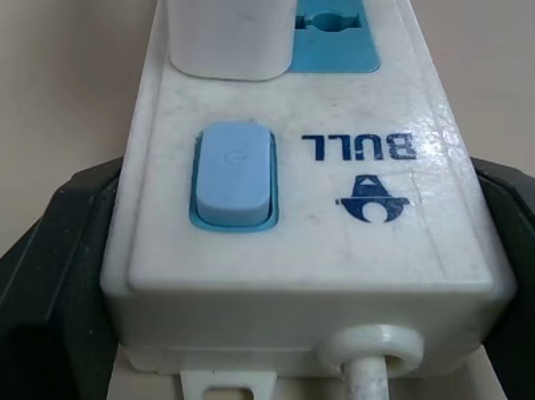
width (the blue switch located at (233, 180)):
0.01 m
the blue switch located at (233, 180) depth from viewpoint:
0.08 m
